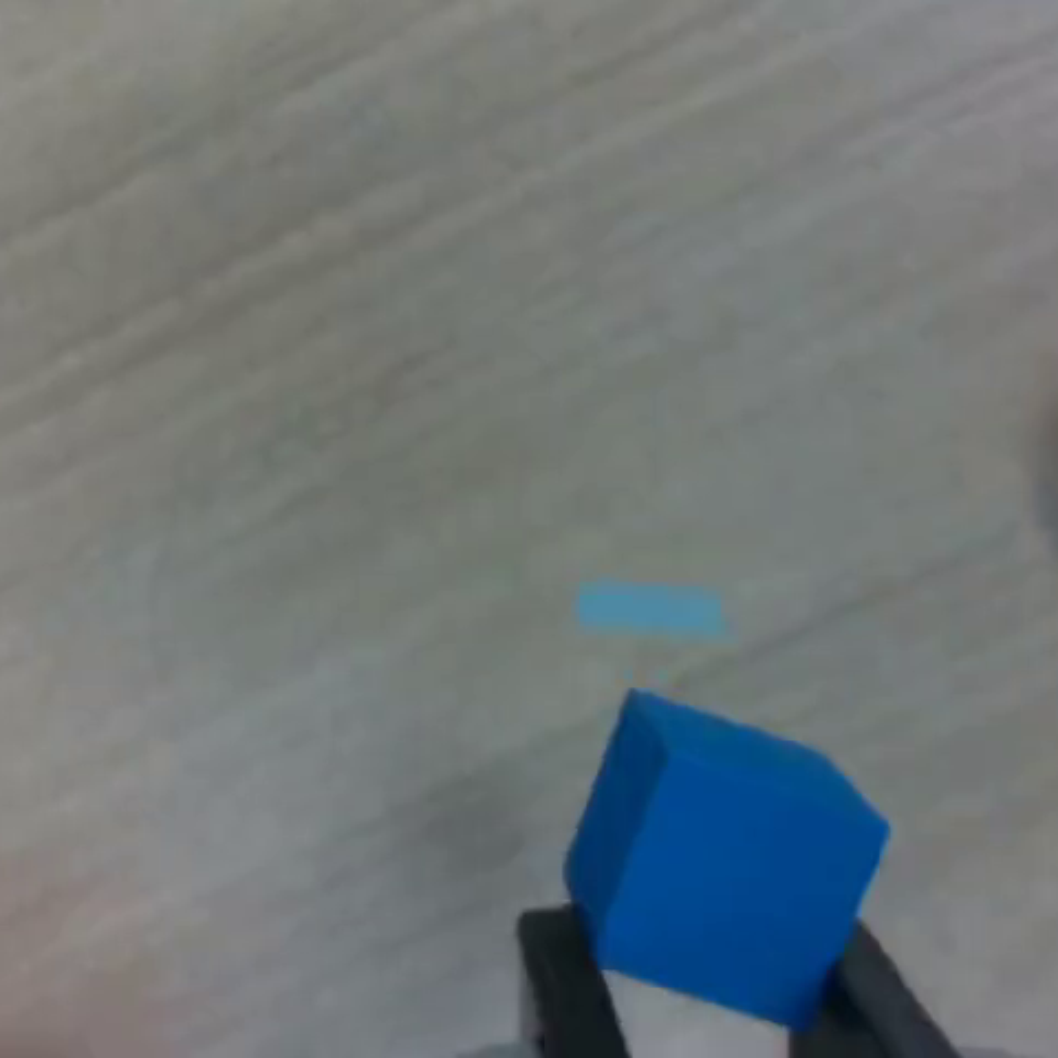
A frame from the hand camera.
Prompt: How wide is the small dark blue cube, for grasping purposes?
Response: About 31 mm, judging by the image.

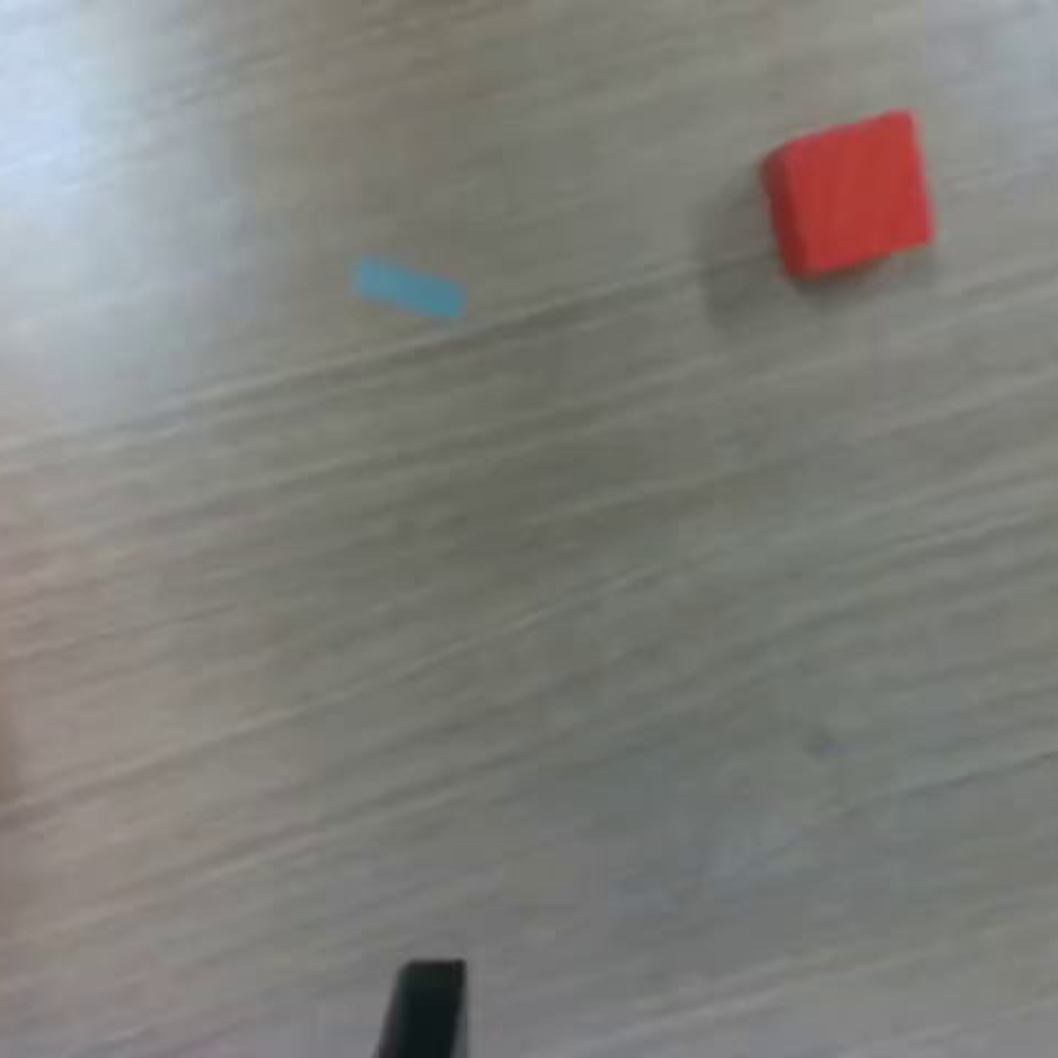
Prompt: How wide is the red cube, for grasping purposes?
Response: About 30 mm, judging by the image.

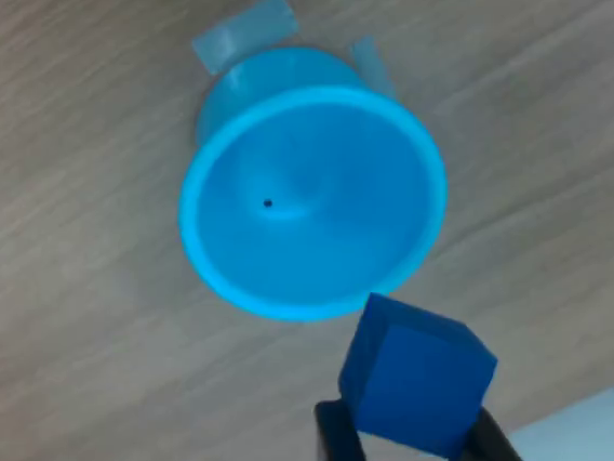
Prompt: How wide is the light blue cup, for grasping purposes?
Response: About 95 mm, judging by the image.

